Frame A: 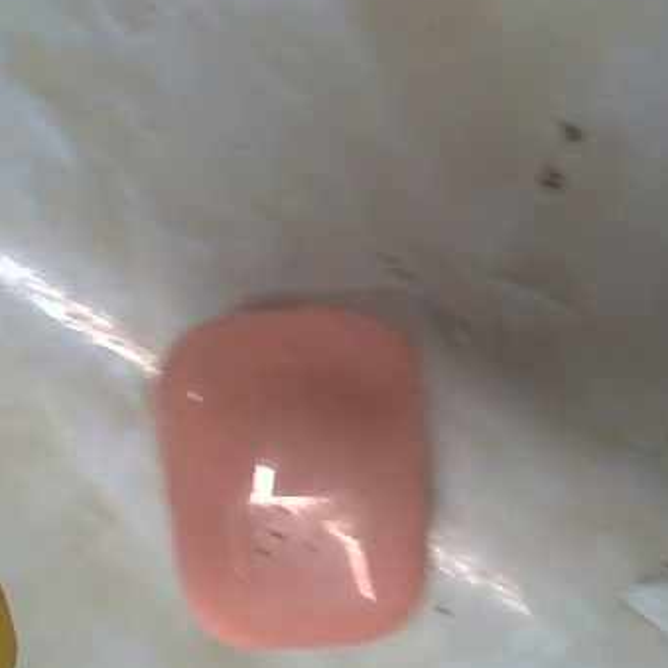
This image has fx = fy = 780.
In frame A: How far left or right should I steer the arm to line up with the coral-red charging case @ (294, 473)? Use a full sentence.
The arm's lateral step to align the jaws with the coral-red charging case @ (294, 473) is 0.015m to the left.
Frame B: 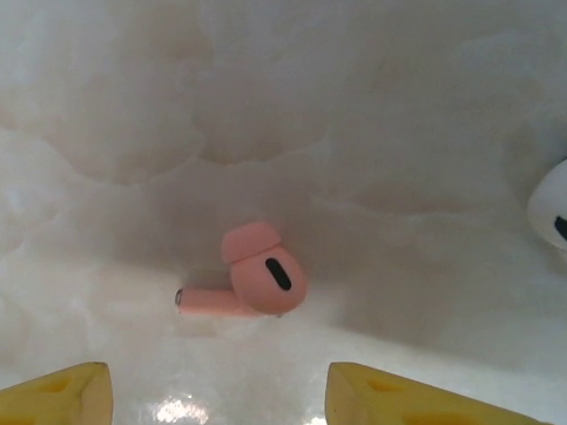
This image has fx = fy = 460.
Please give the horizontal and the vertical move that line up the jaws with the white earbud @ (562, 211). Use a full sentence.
The sideways and vertical offset from the gripper's axis to the white earbud @ (562, 211) is 0.062m to the right and 0.036m up.
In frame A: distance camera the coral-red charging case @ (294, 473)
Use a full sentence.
Relative to the camera, the coral-red charging case @ (294, 473) sits at a depth of 0.135m.
